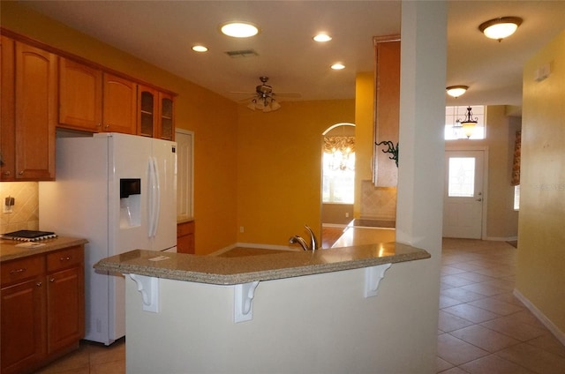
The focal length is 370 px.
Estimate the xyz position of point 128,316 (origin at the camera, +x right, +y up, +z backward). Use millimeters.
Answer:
(-726, -610, -1725)

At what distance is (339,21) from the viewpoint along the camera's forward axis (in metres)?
3.08

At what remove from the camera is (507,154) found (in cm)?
779

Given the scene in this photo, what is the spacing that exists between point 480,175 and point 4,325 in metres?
8.38

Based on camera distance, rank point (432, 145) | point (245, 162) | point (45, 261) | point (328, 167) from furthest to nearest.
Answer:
1. point (328, 167)
2. point (245, 162)
3. point (45, 261)
4. point (432, 145)

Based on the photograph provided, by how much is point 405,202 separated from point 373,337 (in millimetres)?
734

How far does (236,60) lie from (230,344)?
341cm

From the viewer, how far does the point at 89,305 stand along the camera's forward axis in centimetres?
309

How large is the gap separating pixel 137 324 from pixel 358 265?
1.07m

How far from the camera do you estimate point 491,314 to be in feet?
12.6

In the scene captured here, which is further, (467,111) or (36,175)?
(467,111)

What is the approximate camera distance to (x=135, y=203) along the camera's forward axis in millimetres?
3250

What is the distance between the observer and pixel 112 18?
122 inches

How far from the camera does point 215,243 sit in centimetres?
605

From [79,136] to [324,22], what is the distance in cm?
247

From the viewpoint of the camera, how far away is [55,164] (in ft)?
9.94

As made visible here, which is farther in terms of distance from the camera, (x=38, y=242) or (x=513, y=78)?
(x=513, y=78)

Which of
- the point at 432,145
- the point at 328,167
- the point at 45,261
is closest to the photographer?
the point at 432,145

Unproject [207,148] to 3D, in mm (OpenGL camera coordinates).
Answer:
(-1181, 601, -5723)

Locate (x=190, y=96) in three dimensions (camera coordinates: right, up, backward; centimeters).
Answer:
(-133, 130, -526)

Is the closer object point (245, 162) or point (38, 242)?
point (38, 242)

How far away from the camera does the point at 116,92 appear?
3473mm

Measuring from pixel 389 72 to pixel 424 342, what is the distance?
203cm
